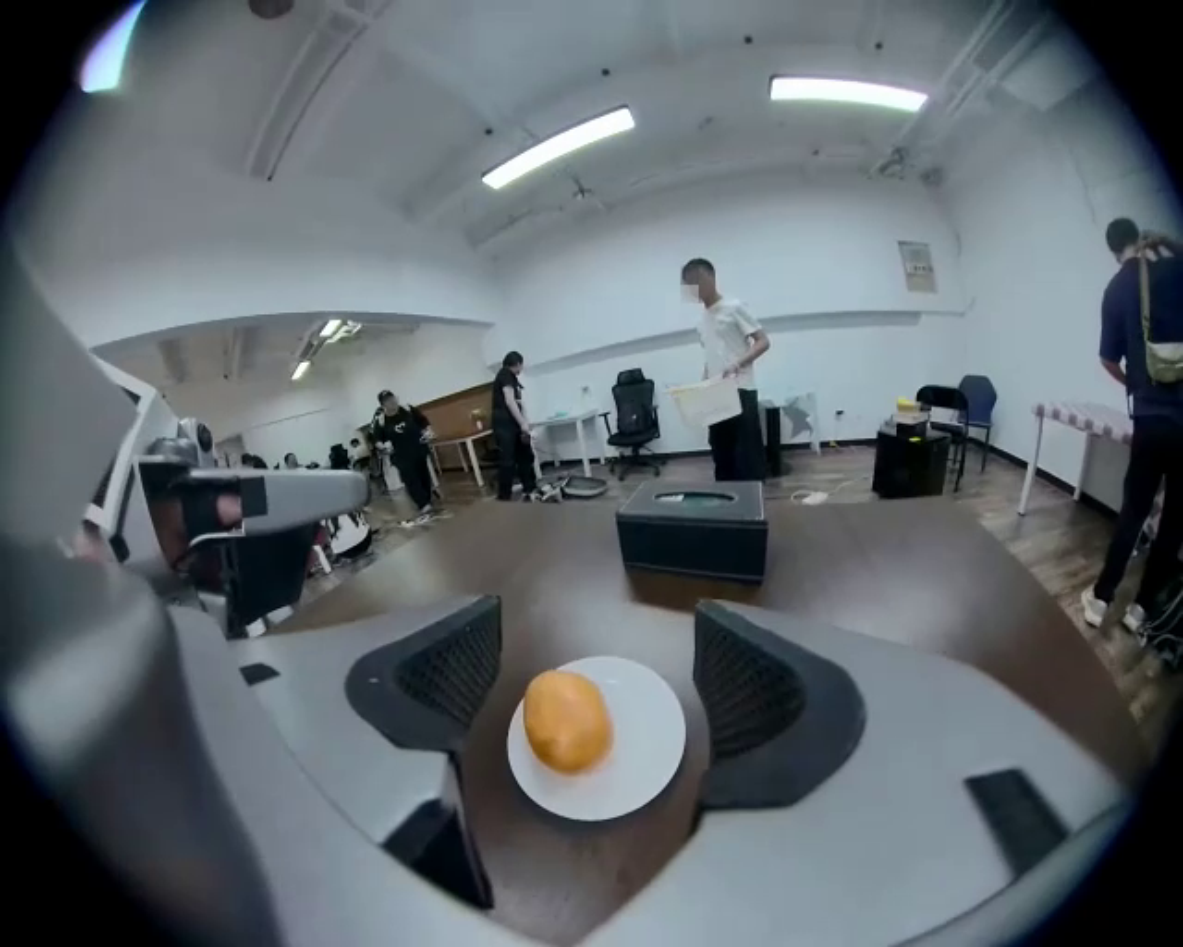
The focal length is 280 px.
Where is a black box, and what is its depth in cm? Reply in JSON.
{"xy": [692, 529], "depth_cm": 36.3}
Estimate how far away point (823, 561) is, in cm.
33.0
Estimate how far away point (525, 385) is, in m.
4.22
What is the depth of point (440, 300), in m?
2.93
